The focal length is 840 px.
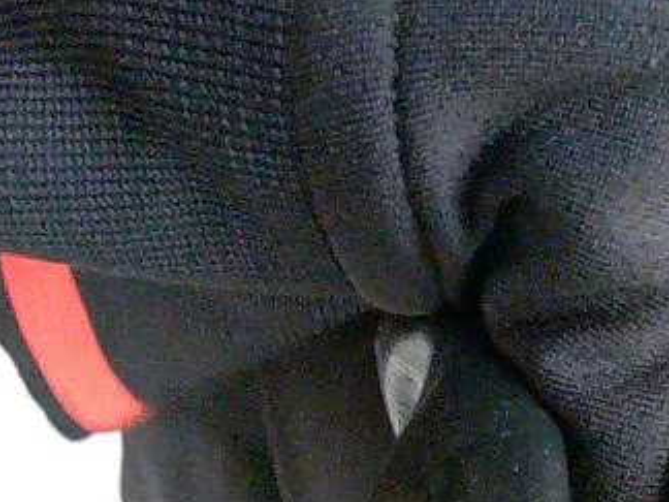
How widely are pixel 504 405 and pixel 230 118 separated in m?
0.033

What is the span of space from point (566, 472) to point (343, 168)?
0.029m

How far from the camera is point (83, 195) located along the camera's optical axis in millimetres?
82

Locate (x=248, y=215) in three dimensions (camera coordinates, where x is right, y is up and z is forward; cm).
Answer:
(-0.7, 0.3, 7.7)

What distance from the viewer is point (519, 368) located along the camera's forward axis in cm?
6.5

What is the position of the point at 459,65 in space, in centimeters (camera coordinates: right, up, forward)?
(1.0, 1.4, 6.5)

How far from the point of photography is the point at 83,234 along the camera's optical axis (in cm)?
8.4

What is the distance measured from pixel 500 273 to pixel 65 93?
0.044 metres

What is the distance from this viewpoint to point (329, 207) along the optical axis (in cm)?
7.0

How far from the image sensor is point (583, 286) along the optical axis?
0.060 meters

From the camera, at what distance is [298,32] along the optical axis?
6.8 centimetres

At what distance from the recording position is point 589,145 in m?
0.061

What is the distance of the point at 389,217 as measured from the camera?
6.7 centimetres

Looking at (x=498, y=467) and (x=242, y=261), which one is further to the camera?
(x=242, y=261)

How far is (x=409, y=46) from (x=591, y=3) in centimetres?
1.5

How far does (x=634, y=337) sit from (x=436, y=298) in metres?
0.018

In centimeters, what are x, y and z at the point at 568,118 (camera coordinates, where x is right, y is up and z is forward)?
(1.8, 1.0, 6.2)

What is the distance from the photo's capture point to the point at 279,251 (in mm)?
78

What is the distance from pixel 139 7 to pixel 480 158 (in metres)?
0.031
